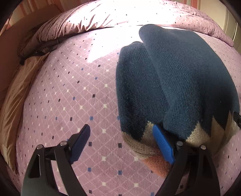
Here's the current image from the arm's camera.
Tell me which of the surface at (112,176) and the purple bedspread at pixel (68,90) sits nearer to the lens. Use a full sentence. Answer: Of the surface at (112,176) and the purple bedspread at pixel (68,90), nearest the camera position is the surface at (112,176).
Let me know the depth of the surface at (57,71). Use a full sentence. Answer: The surface at (57,71) has a depth from the camera of 0.275 m.
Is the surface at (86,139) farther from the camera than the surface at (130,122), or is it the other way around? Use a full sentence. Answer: Out of the surface at (86,139) and the surface at (130,122), the one further from the camera is the surface at (130,122).
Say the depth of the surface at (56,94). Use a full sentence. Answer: From where the picture was taken, the surface at (56,94) is about 0.220 m away.
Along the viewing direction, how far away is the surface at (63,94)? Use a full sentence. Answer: In this image, the depth of the surface at (63,94) is roughly 0.213 m.
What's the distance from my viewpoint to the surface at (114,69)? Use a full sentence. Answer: From where the picture was taken, the surface at (114,69) is about 0.225 m away.
